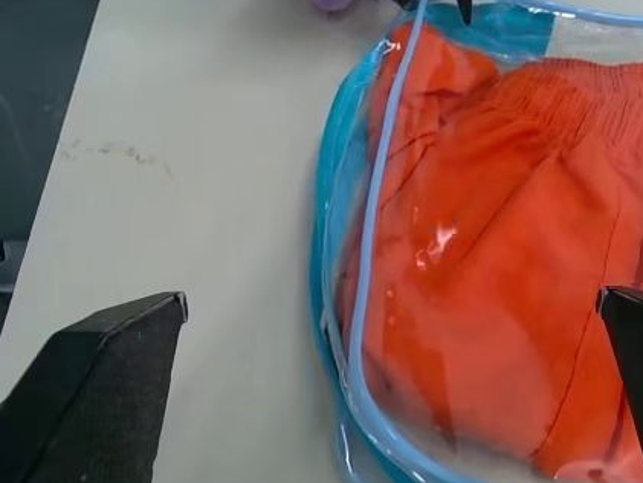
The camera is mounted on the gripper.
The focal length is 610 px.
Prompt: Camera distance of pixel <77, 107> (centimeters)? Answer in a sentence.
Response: The depth of pixel <77, 107> is 27.7 cm.

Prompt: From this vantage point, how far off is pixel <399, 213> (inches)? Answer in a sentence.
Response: The z-distance from the camera to pixel <399, 213> is 8.3 in.

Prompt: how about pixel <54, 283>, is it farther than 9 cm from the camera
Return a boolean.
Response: true

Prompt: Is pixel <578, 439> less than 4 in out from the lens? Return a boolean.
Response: false

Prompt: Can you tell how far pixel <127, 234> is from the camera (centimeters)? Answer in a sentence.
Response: Along the camera's viewing axis, pixel <127, 234> is 23.4 cm out.

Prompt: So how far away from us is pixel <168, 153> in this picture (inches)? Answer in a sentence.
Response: Relative to the camera, pixel <168, 153> sits at a depth of 10.3 in.

